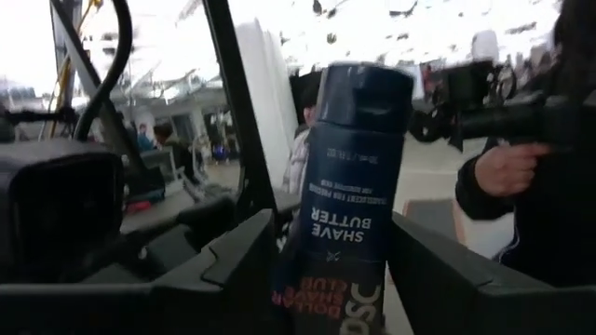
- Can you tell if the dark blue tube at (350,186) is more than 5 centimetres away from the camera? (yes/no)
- Yes
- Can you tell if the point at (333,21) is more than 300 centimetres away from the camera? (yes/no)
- Yes
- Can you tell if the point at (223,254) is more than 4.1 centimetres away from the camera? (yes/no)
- Yes
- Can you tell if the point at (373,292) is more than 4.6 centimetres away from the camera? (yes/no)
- Yes
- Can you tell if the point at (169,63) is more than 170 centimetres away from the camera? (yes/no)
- Yes
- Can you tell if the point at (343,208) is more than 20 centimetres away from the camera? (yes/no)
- No
